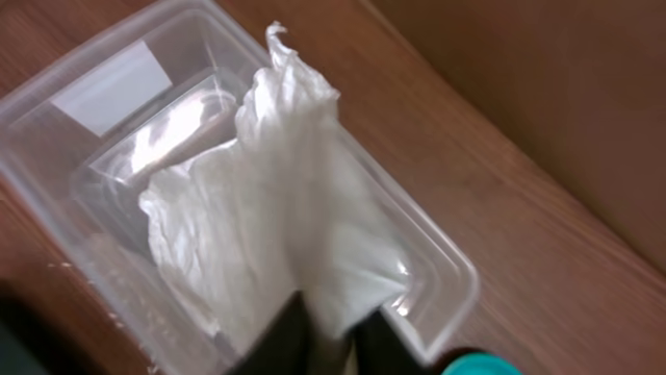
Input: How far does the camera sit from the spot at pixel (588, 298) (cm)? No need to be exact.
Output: 35 cm.
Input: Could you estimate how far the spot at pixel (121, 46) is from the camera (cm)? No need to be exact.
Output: 25 cm.
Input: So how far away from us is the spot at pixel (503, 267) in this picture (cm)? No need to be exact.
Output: 34 cm.
